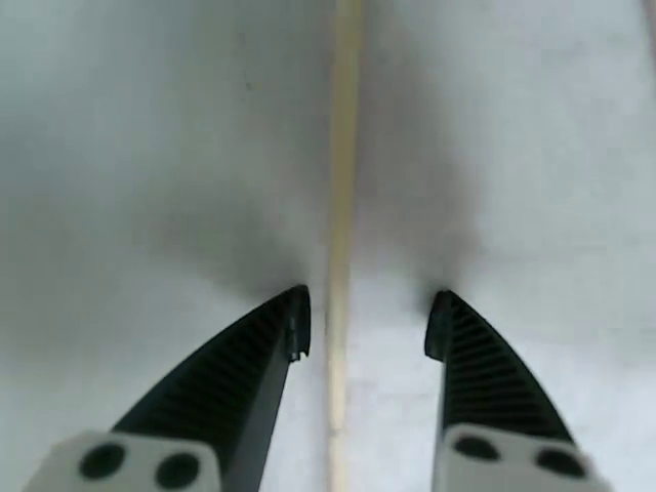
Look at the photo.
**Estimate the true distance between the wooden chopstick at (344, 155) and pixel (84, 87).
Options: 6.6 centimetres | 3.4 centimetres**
6.6 centimetres

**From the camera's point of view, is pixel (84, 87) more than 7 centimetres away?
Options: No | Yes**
Yes

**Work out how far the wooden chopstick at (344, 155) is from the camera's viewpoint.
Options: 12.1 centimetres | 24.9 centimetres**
12.1 centimetres

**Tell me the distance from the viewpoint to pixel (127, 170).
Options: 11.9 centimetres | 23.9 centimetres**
11.9 centimetres

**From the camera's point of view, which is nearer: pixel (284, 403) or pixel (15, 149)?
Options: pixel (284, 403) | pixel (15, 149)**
pixel (15, 149)

